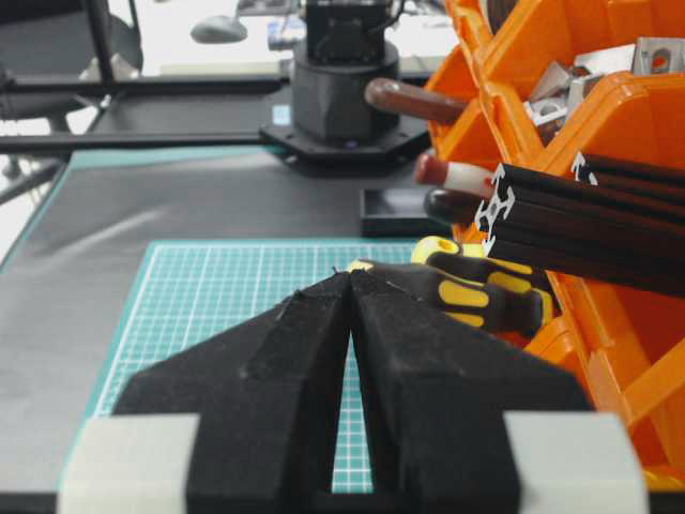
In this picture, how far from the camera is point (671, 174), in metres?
It's roughly 0.211 m from the lens.

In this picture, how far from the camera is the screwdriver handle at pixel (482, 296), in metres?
It's roughly 0.297 m from the lens.

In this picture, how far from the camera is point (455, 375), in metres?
It's roughly 0.082 m from the lens.

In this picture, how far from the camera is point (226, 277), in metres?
It's roughly 0.561 m from the lens.

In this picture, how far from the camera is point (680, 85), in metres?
It's roughly 0.209 m from the lens.

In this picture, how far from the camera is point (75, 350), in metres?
It's roughly 0.503 m from the lens.

